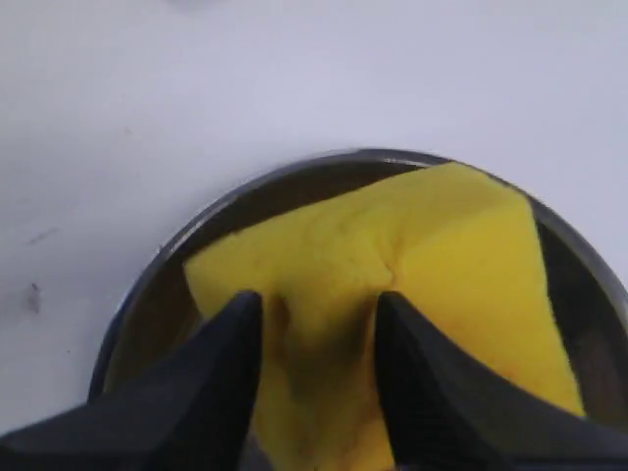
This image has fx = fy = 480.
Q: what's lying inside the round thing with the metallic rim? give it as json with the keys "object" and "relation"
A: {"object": "yellow cloth-like piece", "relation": "in"}
Q: which one closer to camera, the spot at (185, 233) or the spot at pixel (26, 126)?
A: The spot at (185, 233)
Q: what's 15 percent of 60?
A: it's 9
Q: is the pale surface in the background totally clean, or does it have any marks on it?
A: a few small dark marks
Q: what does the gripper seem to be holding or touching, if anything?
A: it looks like it's pinching a raised fold of the soft yellow piece between its dark fingers.
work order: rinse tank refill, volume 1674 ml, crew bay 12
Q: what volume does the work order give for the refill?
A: the refill volume is 1674 ml.
